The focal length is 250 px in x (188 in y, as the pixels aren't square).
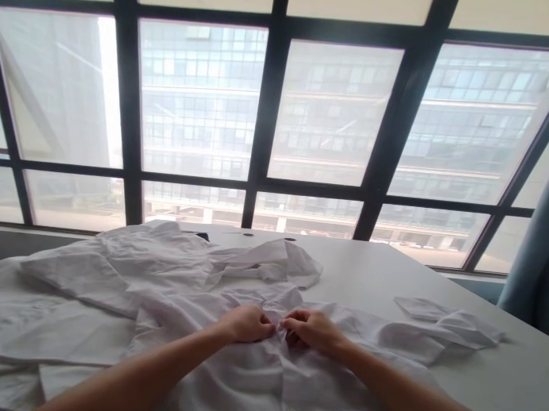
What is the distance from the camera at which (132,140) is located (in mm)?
1688

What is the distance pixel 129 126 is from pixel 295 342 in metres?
1.888

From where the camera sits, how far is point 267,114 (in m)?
1.626

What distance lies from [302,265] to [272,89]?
1.418 meters

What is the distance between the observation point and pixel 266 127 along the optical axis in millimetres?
1630

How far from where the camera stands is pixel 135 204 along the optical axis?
5.944 feet

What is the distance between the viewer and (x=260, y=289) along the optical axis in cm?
55.2

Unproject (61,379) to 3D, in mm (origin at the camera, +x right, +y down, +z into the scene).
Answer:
(-247, 265, 235)

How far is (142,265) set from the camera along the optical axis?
575 mm

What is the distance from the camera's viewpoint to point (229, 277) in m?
0.631

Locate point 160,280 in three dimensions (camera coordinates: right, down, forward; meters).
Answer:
(-0.258, 0.223, 0.525)

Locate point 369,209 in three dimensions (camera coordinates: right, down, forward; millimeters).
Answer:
(646, 52, 1813)

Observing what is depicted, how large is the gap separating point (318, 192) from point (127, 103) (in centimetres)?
136.9

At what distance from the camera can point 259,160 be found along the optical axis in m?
1.619

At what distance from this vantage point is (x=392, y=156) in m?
1.788
